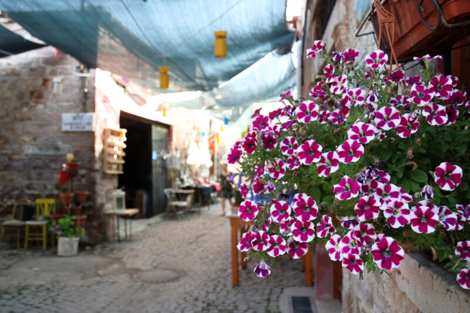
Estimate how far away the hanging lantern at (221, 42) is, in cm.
457.4
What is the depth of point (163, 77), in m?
5.49
